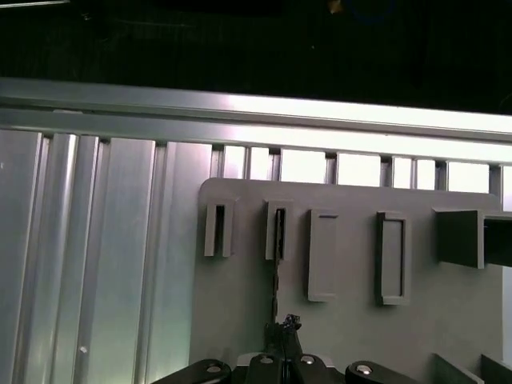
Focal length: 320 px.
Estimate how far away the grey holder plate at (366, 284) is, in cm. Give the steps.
True span ≈ 20.8 cm
Edge pixels: (195, 272), (501, 290)
Span in the image = √((501 − 195)² + (290 − 272)²) = 307 px
Depth = focal length × true span / span in the image = 320 × 20.8 / 307 = 21.7 cm
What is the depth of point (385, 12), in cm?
106.1
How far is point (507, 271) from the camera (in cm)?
22.1
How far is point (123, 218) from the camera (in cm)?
21.5
